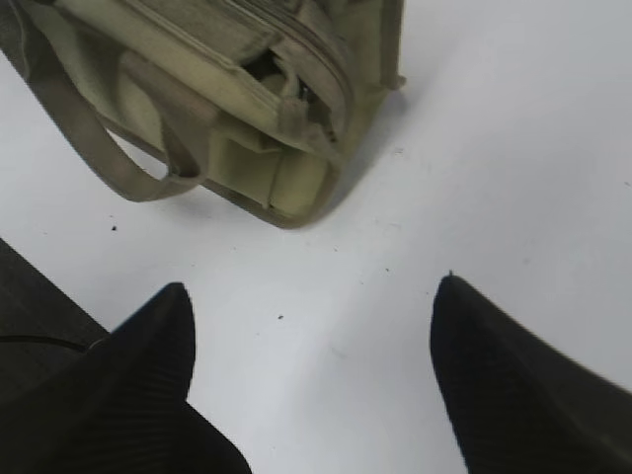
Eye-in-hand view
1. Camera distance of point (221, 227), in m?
0.384 meters
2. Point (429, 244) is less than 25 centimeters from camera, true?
no
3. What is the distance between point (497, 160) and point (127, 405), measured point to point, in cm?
35.4 centimeters
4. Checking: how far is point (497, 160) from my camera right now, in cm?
38.2 centimeters
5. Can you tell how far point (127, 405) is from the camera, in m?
0.083 meters
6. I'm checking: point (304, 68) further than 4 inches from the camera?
yes
